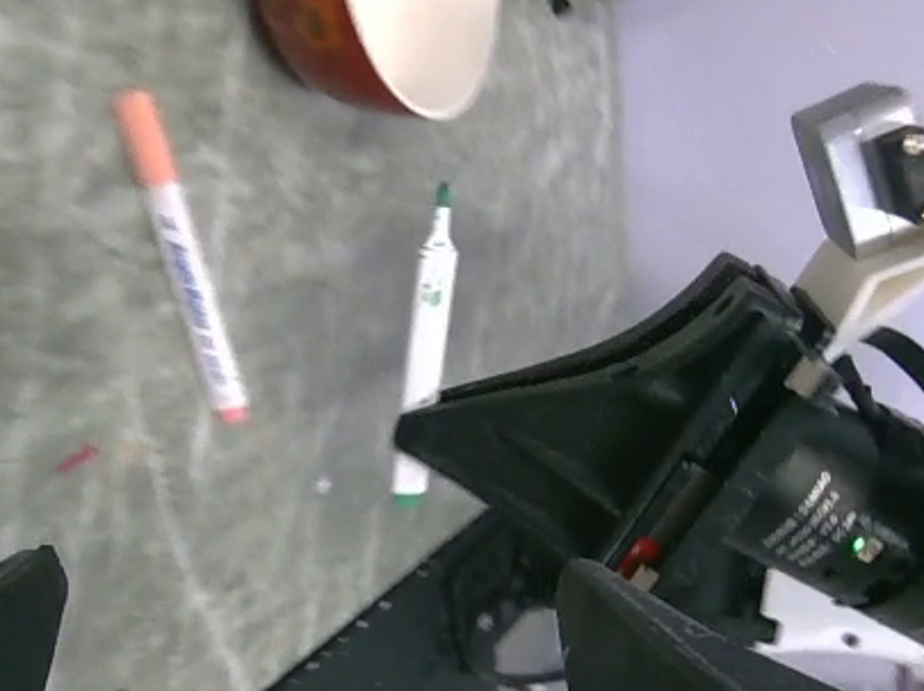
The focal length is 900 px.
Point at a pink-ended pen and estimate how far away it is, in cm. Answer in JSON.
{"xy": [135, 110], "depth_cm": 29.5}
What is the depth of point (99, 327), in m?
0.299
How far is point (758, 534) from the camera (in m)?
0.266
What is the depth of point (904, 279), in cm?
24.2
